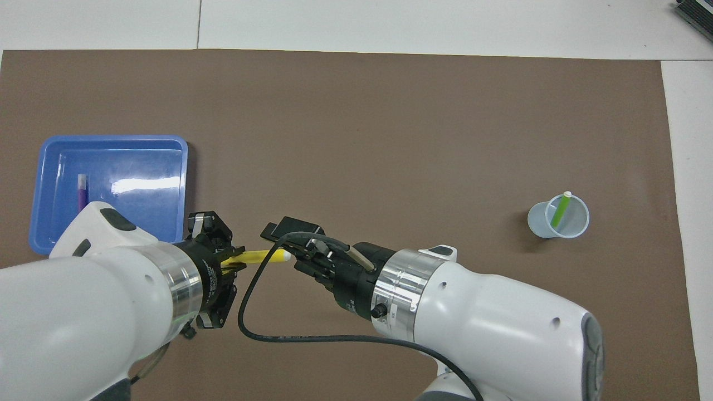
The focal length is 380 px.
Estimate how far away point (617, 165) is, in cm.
89.5
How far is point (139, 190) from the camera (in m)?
0.879
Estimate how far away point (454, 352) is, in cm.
30.6
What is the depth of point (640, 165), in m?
0.896
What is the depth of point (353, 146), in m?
0.899
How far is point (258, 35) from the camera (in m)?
0.933
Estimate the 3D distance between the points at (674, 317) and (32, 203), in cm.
145.5
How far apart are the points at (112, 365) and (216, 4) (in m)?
0.943
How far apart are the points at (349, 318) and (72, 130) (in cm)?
78.1
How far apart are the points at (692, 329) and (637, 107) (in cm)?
52.4
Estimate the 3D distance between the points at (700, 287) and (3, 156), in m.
1.625
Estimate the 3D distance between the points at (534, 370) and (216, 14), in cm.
100.5
